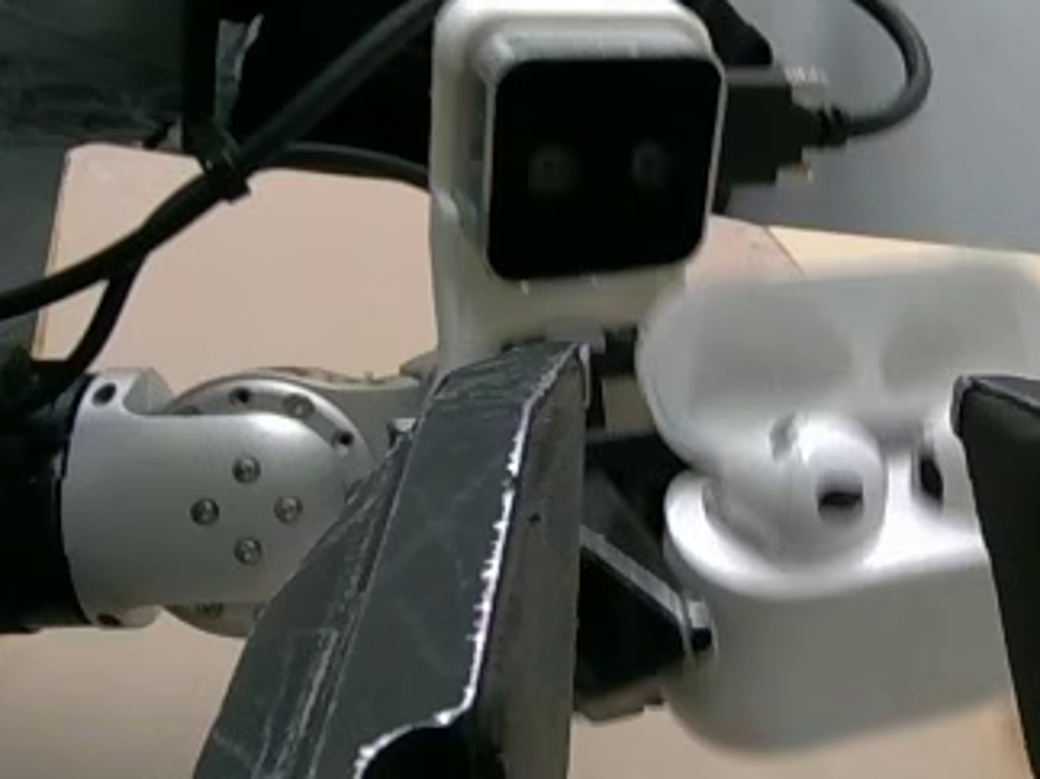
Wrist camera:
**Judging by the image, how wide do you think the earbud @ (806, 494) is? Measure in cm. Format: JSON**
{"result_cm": 2.2}

